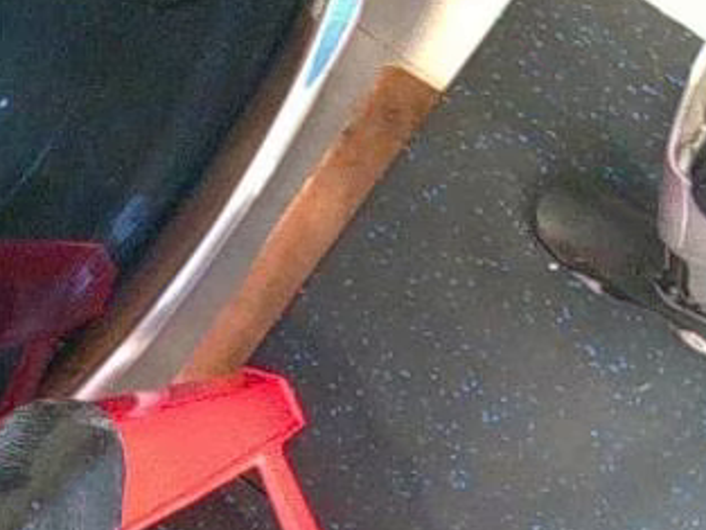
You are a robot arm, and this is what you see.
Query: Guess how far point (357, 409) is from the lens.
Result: Roughly 70.7 cm from the viewpoint.
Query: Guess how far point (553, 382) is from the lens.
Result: Roughly 69.8 cm from the viewpoint.
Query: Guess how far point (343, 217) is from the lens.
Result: Roughly 77.6 cm from the viewpoint.
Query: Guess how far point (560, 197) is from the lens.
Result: Roughly 70.4 cm from the viewpoint.
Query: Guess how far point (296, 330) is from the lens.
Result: Roughly 72.0 cm from the viewpoint.
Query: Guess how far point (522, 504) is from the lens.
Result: Roughly 68.7 cm from the viewpoint.
